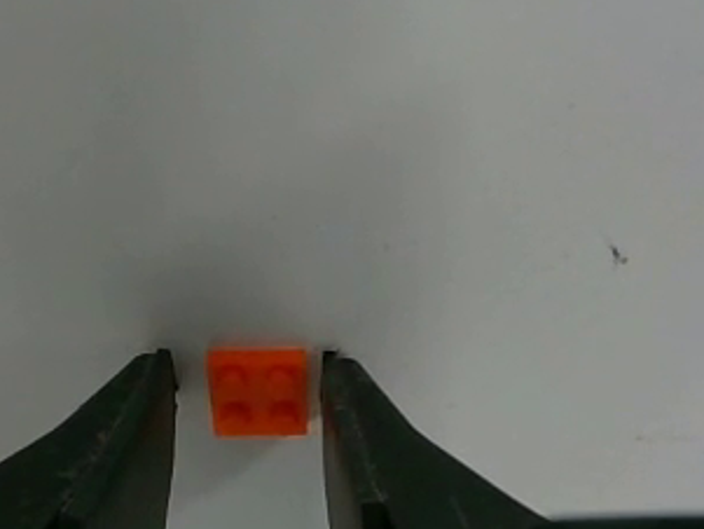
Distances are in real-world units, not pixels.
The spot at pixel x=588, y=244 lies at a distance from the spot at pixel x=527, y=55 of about 3cm.
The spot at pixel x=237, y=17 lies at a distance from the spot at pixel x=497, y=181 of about 4cm.
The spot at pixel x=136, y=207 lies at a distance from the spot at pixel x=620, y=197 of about 7cm.
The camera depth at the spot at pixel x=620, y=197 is 13cm.
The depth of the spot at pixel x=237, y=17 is 12cm.
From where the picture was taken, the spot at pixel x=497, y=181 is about 13cm away.
